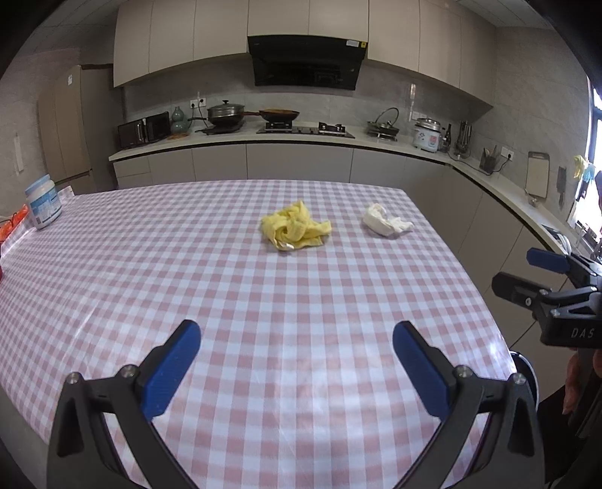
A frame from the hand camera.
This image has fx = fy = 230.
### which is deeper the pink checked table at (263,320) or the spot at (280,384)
pink checked table at (263,320)

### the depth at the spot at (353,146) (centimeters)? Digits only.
147.0

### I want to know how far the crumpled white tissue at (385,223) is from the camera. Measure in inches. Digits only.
14.7

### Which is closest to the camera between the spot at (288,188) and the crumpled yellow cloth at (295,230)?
crumpled yellow cloth at (295,230)

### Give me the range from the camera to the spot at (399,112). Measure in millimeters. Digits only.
1689

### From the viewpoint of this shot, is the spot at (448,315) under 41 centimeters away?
Yes

